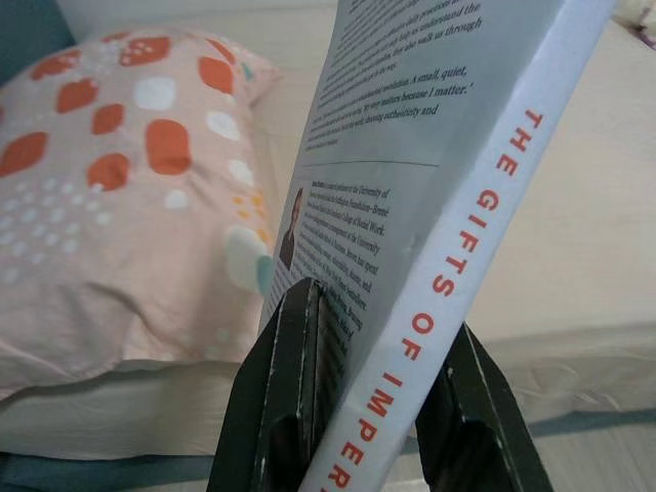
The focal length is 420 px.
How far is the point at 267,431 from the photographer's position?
61mm

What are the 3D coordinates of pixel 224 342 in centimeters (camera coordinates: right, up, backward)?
(-9.6, -9.0, -38.8)

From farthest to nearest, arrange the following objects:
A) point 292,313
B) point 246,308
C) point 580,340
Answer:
point 580,340
point 246,308
point 292,313

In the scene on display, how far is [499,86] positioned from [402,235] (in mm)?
30

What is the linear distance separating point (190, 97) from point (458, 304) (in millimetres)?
510

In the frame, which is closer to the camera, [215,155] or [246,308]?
[246,308]

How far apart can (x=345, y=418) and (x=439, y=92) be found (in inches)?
2.56

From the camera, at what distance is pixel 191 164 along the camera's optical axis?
454mm

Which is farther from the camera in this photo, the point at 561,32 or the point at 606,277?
the point at 606,277

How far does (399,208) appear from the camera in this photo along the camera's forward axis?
8.3 cm

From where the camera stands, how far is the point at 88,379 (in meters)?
0.402

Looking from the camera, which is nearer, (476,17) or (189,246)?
(476,17)

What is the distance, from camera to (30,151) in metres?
0.454

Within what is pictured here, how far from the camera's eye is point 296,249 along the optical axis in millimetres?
159

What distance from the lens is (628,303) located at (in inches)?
18.82

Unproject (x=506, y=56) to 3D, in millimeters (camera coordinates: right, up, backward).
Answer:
(29, 31, -69)

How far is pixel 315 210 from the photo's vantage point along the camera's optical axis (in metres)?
0.147

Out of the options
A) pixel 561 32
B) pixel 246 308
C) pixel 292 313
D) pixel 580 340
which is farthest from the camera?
pixel 580 340

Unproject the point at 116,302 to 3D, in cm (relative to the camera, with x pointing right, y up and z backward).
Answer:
(-18.5, -5.0, -36.5)

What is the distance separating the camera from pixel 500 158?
0.066 m

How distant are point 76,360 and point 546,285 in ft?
1.621
